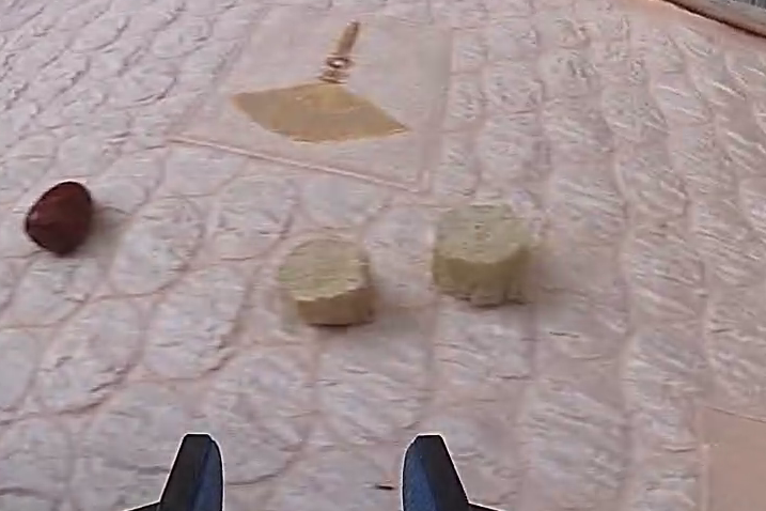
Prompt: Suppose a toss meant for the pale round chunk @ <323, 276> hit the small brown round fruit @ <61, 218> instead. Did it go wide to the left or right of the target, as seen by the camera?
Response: left

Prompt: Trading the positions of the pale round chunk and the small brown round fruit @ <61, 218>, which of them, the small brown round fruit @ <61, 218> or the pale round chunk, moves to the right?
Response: the small brown round fruit

